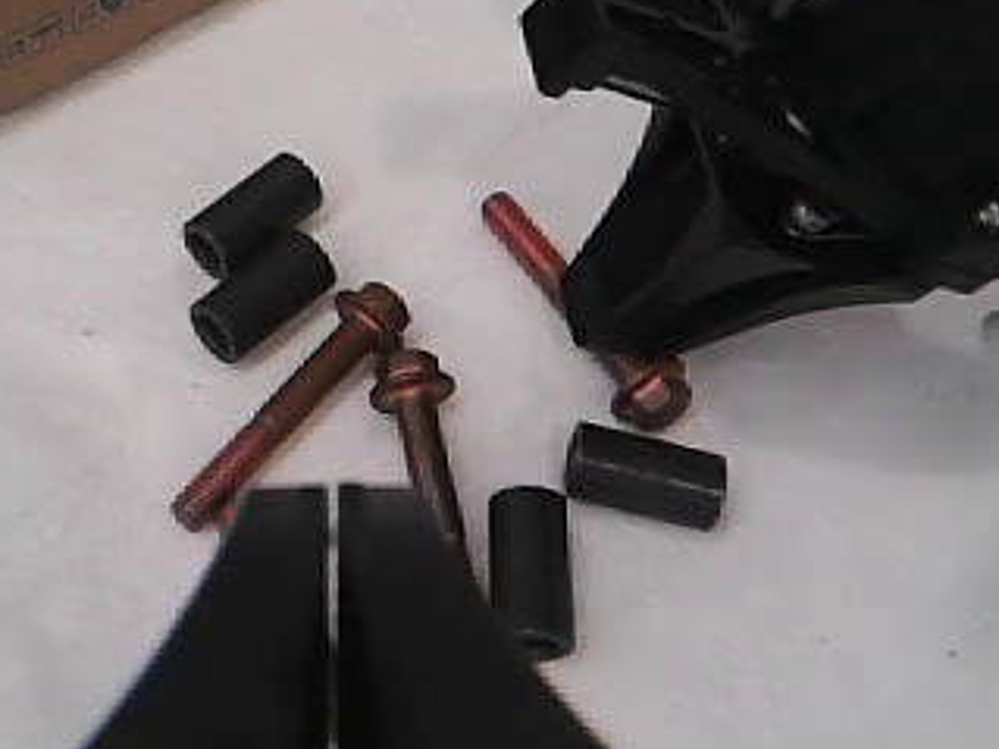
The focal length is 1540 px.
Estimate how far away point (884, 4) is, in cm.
28.5
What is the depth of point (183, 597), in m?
0.339
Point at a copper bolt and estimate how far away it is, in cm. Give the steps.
Position in the image: (371, 311)
Endpoints: (173, 510), (394, 293)
Span in the image = √((394 − 173)² + (510 − 293)²) = 310 px
Actual span ≈ 7.3 cm
Depth = focal length × actual span ÷ span in the image = 1540 × 7.3 ÷ 310 = 36.3 cm
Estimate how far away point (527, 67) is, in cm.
43.7
